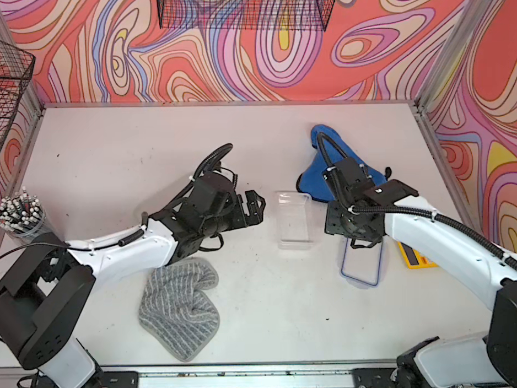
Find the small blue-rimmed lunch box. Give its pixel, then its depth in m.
(359, 280), 0.882 m
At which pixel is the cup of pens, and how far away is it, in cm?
(26, 216), 78.1 cm
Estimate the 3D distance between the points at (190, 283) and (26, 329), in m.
0.441
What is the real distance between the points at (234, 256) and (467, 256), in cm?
51.8
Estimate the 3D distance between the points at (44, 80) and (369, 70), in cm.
95.0
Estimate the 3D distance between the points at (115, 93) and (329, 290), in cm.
80.5
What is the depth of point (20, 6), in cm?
100.7
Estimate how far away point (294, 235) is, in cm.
95.5
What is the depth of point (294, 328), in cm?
82.2
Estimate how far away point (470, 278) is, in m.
0.487
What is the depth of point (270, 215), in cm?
99.6
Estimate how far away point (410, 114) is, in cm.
121.1
